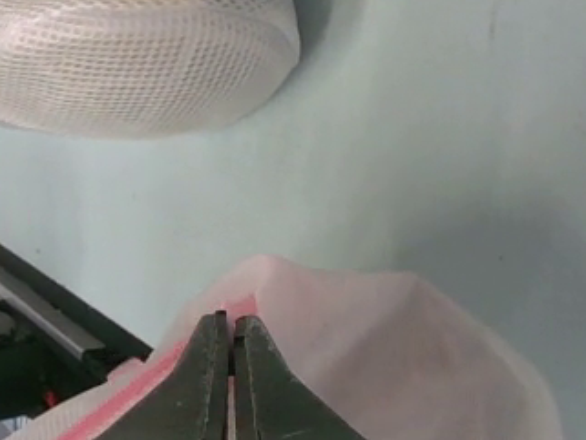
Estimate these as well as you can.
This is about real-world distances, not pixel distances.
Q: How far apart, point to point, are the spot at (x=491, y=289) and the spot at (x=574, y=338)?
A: approximately 1.5 in
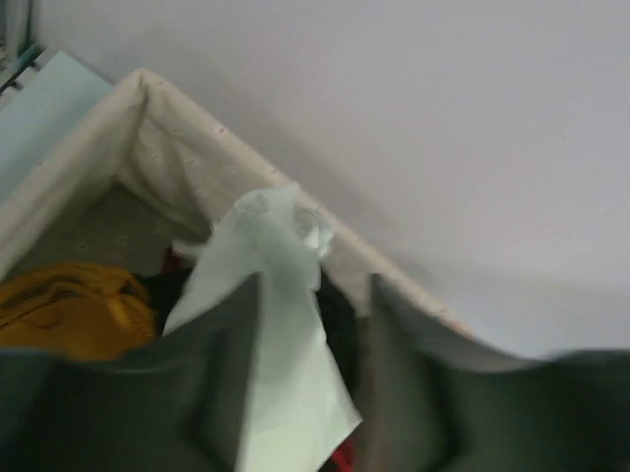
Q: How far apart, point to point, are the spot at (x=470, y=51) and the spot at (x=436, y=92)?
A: approximately 1.6 in
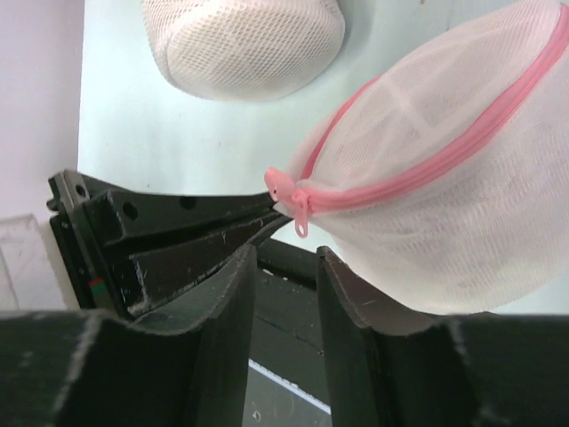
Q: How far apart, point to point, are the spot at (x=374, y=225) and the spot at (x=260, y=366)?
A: approximately 13.1 in
